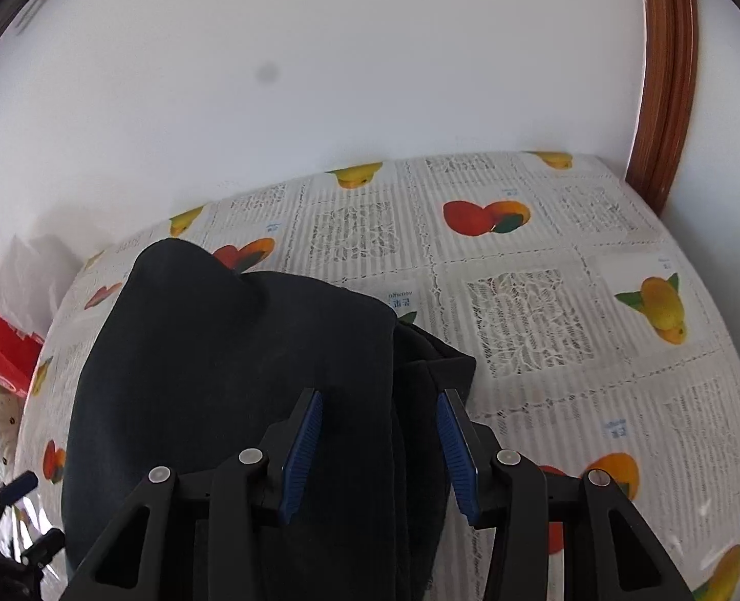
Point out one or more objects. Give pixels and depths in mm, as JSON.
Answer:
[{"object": "table", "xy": [577, 326], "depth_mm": 181}]

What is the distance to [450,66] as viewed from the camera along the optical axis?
10.43 inches

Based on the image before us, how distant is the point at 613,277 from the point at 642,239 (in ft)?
0.254

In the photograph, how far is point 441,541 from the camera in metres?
0.125

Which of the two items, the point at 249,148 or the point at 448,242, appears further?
the point at 249,148

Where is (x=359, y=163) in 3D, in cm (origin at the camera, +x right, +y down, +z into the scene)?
(-1.4, -16.8, 36.1)

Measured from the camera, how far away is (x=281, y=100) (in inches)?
11.51

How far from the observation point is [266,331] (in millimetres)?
180

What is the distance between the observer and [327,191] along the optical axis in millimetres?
335

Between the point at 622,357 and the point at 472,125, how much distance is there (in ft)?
0.970

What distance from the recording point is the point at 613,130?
0.290m

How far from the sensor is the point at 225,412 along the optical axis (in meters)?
0.148

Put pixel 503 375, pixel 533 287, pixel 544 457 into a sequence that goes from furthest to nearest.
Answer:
pixel 533 287 > pixel 503 375 > pixel 544 457

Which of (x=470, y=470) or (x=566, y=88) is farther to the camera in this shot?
(x=566, y=88)

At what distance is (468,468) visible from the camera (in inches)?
2.83

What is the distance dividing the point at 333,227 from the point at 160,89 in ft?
0.941

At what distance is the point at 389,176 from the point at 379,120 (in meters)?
0.071

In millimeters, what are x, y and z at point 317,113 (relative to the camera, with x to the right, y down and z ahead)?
(-59, -211, 309)
